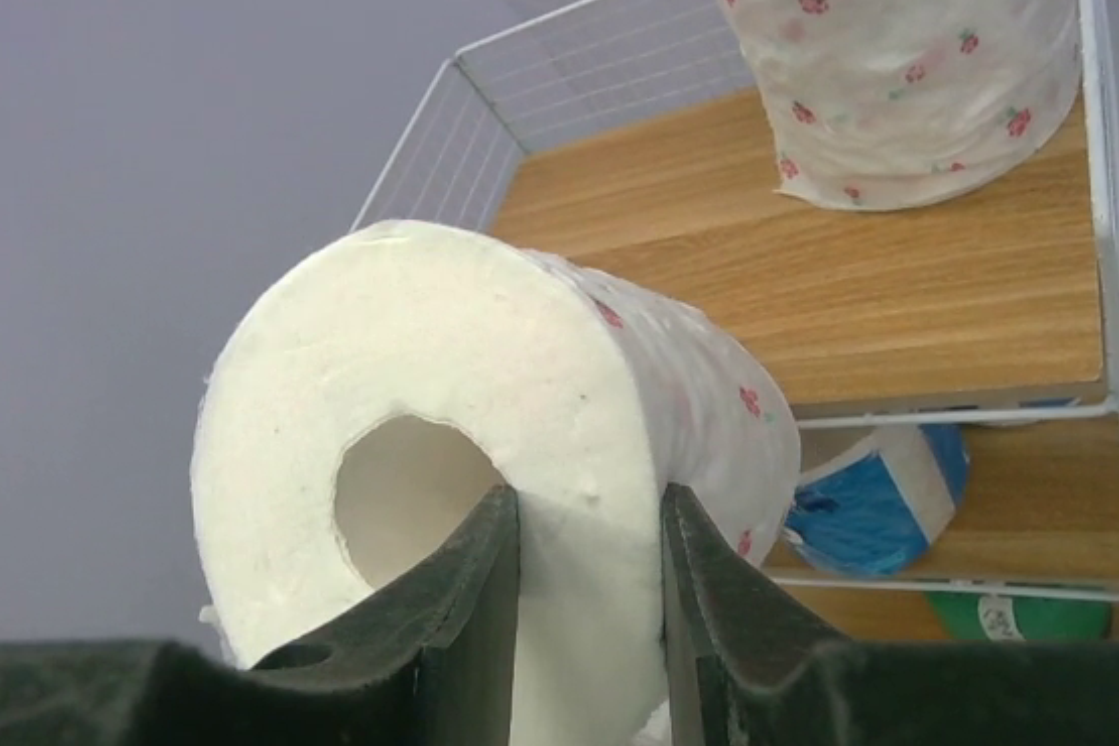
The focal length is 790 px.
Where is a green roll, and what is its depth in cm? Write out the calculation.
Location: (970, 617)
Opposite edges: (939, 615), (1110, 625)
Span in the image = sqrt((1110 - 939)**2 + (625 - 615)**2) = 171 px
Actual span ~ 11.1 cm
Depth = focal length * actual span / span in the image = 790 * 11.1 / 171 = 51.3 cm
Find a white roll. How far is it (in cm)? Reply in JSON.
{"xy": [424, 365], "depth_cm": 14.5}
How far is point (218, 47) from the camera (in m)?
0.589
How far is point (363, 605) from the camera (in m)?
0.091
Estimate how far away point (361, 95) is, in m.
0.678
